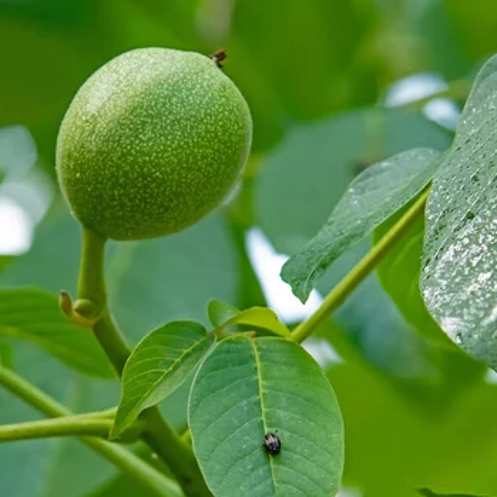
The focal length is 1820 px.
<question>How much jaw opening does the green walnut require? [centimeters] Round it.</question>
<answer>4 centimeters</answer>
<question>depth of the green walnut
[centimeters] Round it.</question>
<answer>40 centimeters</answer>
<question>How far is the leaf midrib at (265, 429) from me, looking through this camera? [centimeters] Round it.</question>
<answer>37 centimeters</answer>
